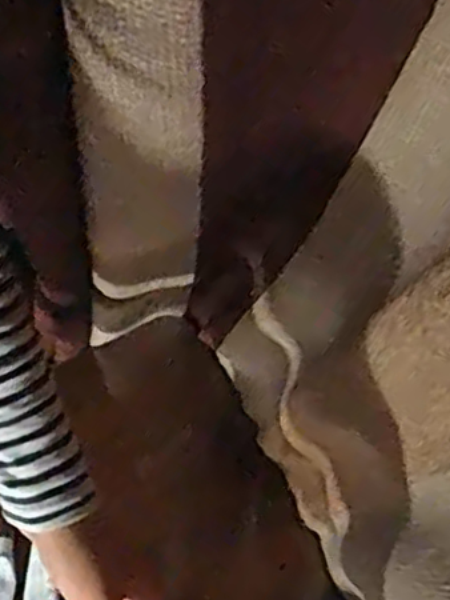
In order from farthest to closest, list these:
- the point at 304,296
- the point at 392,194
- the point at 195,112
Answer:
the point at 304,296, the point at 392,194, the point at 195,112

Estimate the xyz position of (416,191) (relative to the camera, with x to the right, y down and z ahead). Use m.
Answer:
(0.084, -0.047, 0.364)

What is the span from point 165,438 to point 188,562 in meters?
0.111

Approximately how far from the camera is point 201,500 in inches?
27.55

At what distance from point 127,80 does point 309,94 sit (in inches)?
5.70

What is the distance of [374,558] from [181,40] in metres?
0.342

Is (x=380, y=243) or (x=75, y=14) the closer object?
(x=75, y=14)

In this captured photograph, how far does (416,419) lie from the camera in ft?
1.130

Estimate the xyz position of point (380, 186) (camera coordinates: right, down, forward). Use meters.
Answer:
(0.071, -0.052, 0.379)

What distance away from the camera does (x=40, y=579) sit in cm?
56.6

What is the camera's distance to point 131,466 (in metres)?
0.716

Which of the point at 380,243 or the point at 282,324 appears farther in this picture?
the point at 282,324

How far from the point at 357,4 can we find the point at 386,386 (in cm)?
15.8

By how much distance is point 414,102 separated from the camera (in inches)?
12.72

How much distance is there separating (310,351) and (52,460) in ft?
0.588

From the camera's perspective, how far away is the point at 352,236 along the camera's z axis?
42.1cm

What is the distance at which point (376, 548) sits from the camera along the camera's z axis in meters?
0.456

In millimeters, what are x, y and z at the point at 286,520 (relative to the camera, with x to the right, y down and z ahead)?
(53, 188, 678)

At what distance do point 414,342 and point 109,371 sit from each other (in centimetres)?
43.7

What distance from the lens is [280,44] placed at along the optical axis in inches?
13.74

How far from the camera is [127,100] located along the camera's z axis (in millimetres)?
246

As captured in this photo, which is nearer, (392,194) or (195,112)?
(195,112)

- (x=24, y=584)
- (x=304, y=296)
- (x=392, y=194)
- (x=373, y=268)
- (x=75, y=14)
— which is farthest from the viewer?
(x=24, y=584)
